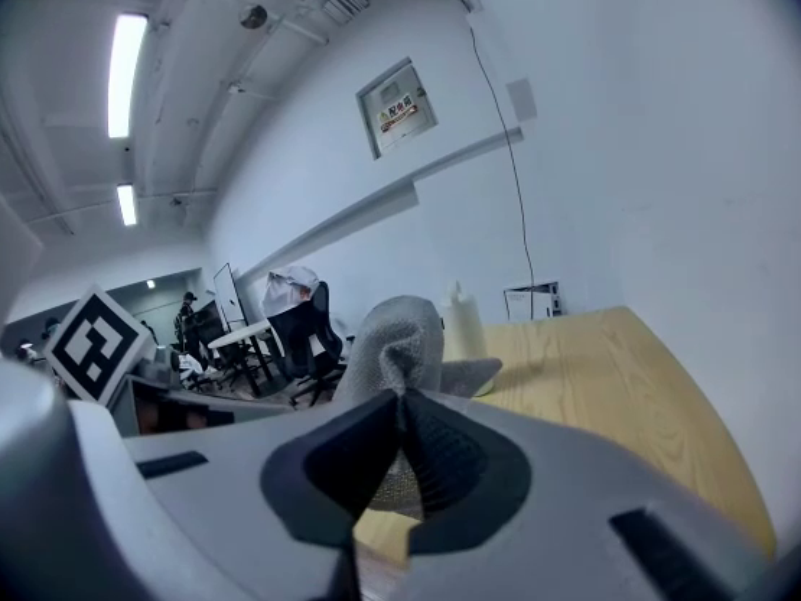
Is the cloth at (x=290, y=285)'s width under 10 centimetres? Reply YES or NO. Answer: NO.
